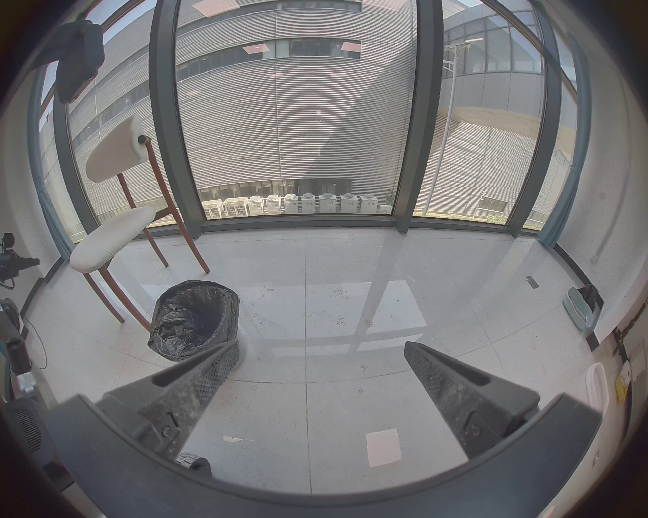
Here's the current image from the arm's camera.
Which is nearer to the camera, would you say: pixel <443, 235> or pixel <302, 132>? pixel <302, 132>
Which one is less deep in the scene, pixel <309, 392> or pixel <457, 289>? pixel <309, 392>
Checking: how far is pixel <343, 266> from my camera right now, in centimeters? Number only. 89.6
